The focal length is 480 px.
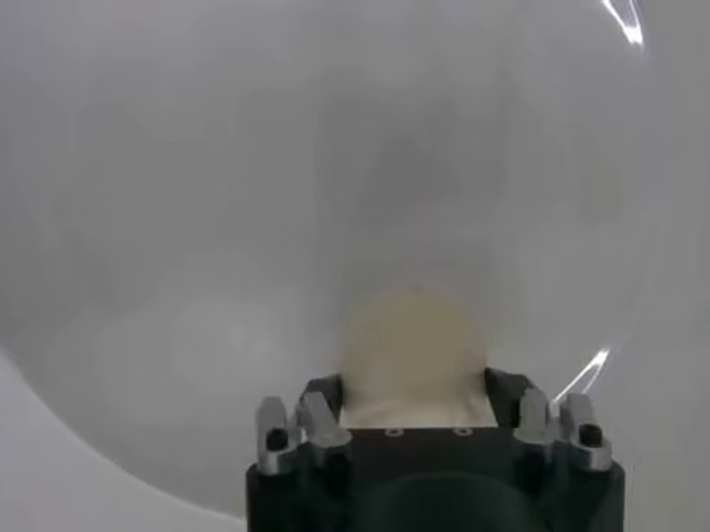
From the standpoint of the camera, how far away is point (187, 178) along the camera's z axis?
0.681 feet

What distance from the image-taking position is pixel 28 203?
0.631ft

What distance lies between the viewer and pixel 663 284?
268mm

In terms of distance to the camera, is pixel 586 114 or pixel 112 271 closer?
pixel 112 271

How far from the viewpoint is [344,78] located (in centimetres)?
21.5

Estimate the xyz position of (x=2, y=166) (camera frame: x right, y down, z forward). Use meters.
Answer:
(-0.130, -0.037, 0.188)

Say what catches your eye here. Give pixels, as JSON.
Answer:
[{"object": "baozi", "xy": [411, 344]}]

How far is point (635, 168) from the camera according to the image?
9.53 inches

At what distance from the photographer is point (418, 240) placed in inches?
9.10

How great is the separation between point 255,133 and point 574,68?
158 millimetres

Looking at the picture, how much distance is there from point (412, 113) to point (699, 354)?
24.4cm

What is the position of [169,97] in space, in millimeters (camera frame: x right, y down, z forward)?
(-75, -69, 202)

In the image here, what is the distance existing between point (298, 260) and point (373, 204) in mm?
44

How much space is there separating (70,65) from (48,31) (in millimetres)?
12

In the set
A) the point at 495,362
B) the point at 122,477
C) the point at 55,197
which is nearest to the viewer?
the point at 55,197

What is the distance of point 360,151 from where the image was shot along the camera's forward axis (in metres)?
0.22

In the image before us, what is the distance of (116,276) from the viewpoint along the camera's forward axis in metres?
0.20

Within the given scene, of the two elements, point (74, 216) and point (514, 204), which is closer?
point (74, 216)
